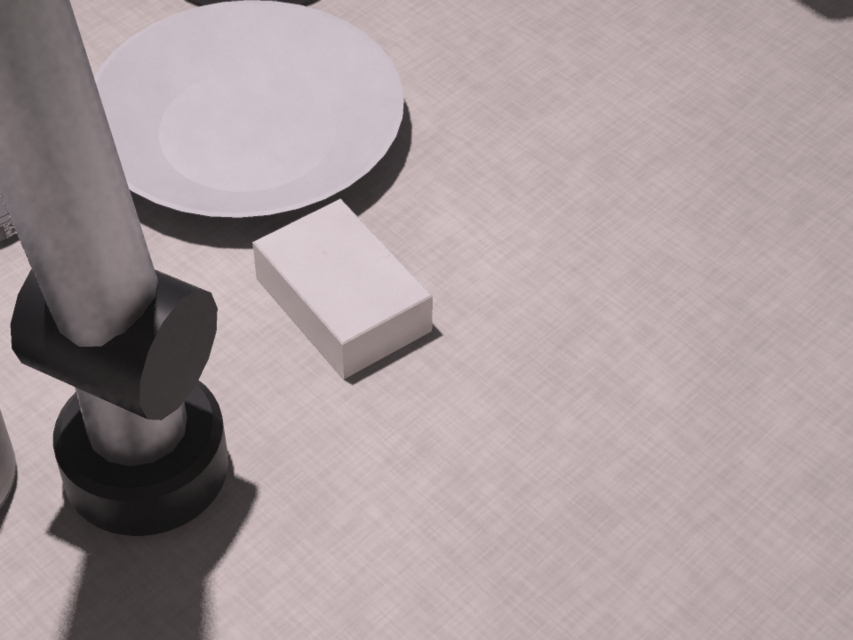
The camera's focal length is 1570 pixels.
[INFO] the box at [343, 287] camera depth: 74.3 cm
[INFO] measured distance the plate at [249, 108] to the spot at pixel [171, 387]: 27.1 cm
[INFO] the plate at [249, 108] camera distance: 85.6 cm
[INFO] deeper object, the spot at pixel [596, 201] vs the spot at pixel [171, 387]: the spot at pixel [596, 201]
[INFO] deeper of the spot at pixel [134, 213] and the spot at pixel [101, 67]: the spot at pixel [101, 67]
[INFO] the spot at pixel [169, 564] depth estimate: 67.7 cm
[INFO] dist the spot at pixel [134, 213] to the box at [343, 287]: 18.4 cm
